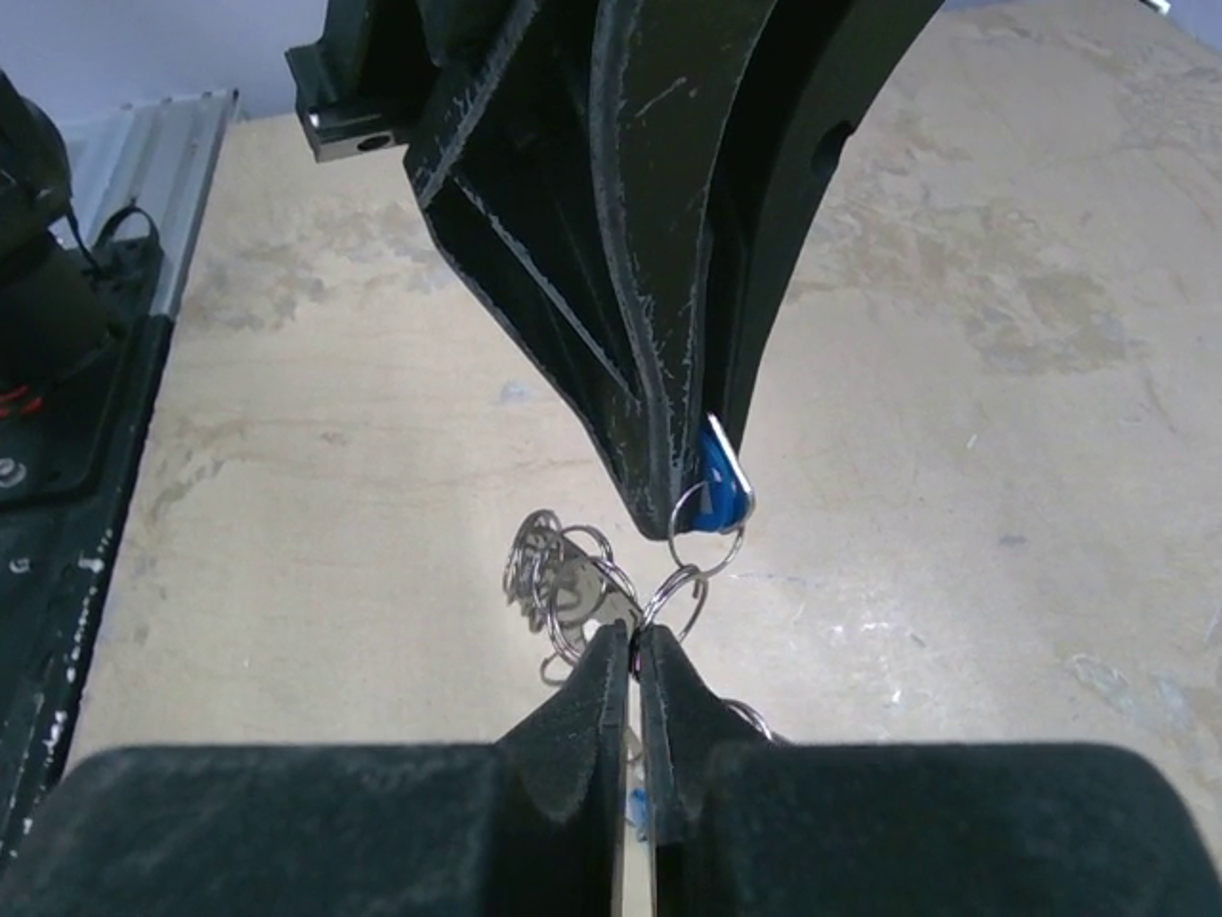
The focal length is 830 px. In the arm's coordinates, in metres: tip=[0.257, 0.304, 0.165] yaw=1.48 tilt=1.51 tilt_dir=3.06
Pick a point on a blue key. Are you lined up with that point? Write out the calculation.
Blue key: at (722, 493)
Going straight down, the gripper lands at: (663, 855)
Error right in the image ≈ 0.016 m
Error up in the image ≈ 0.020 m
Image right, in the arm's axes = (cos(yaw), sin(yaw)) = (cos(1.48), sin(1.48)) = (0.091, 0.996)
Image up, in the arm's axes = (-sin(yaw), cos(yaw)) = (-0.996, 0.091)
Move = error right * image right + error up * image up = 0.016 * (0.091, 0.996) + 0.020 * (-0.996, 0.091) = (-0.018, 0.018) m
New position = tip + move = (0.257, 0.304) + (-0.018, 0.018) = (0.239, 0.322) m
Distance to move = sqrt((-0.018)^2 + 0.018^2) = 0.025 m
Lined up (within 0.02 m)? 0.025 >= 0.02, so no
